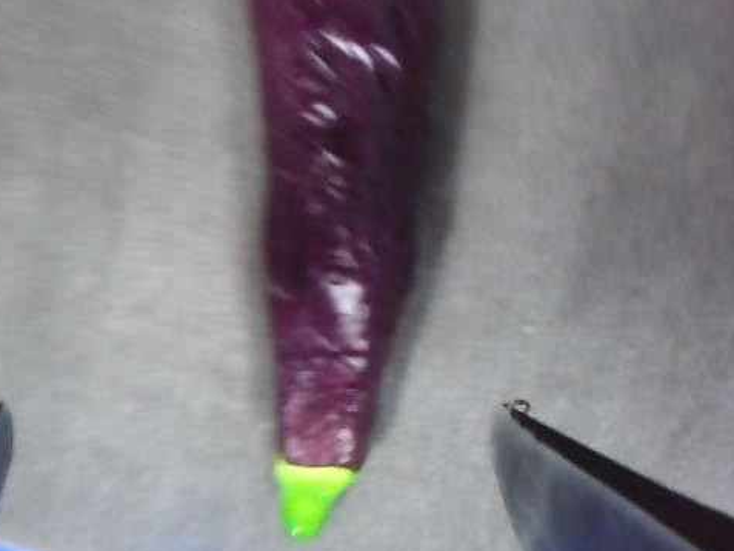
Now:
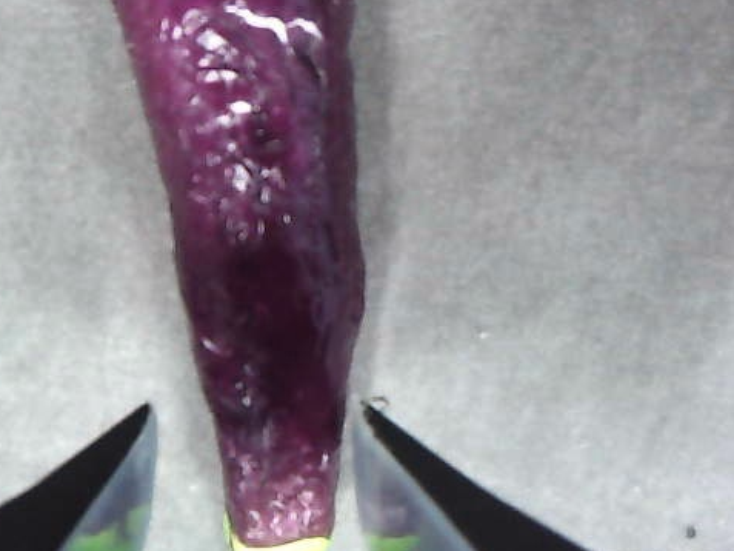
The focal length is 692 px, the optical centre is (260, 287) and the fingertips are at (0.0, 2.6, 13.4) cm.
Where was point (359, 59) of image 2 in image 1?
[441, 86]
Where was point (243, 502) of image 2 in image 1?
[286, 424]
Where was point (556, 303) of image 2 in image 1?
[597, 309]
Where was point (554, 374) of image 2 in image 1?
[589, 371]
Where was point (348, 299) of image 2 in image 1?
[397, 273]
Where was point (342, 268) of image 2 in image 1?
[393, 246]
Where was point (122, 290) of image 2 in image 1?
[227, 254]
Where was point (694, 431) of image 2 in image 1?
[715, 440]
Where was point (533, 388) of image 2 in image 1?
[569, 380]
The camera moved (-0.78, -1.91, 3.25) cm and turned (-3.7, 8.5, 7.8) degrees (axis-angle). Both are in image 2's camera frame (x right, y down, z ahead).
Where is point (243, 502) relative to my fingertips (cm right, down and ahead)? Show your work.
Match in image 1: (286, 424)
Lens distortion: small
Corrected for the turn = (286, 424) rotated by (3.7, -8.5, -7.8) degrees = (199, 381)
Shift in y = 381 - 502 = -121 px
Pixels from centre = 381 - 287 = 94 px
Depth = (focal length * move down - pixels from centre * move ahead) / shift = (692 * (-1.91) - 94 * 3.25) / (-121) = (-1321.72 - 305.5) / (-121) = -1627.22 / (-121) = 13.4 cm
Right of the camera = (x - centre x) * depth / focal length = (243 - 260) * 13.4 / 692 = -0.3 cm
Down from the camera = (y - centre y) * depth / focal length = (502 - 287) * 13.4 / 692 = 4.2 cm
Offset = (right, down, depth) - fingertips = (-0.3, 4.2, 13.4) - (0.0, 2.6, 13.4) = (-0.3, 1.6, 0.0) cm
If I closed now, would that point be between the fingertips? maybe
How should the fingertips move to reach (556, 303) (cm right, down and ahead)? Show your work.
Match in image 1: (597, 309)
Lens distortion: small
Corrected for the turn = (597, 309) rotated by (3.7, -8.5, -7.8) degrees = (475, 228)
Shift in x = 475 - 556 = -81 px
Pixels from centre = 475 - 260 = 215 px
Depth = (focal length * move right - pixels from centre * move ahead) / shift = (692 * (-0.78) - 215 * 3.25) / (-81) = (-539.76 - 698.75) / (-81) = -1238.51 / (-81) = 15.3 cm
Right of the camera = (x - centre x) * depth / focal length = (556 - 260) * 15.3 / 692 = 6.5 cm
Down from the camera = (y - centre y) * depth / focal length = (303 - 287) * 15.3 / 692 = 0.4 cm
Offset = (right, down, depth) - fingertips = (6.5, 0.4, 15.3) - (0.0, 2.6, 13.4) = (6.5, -2.2, 1.9) cm
If I closed now, would that point be between the fingertips? no
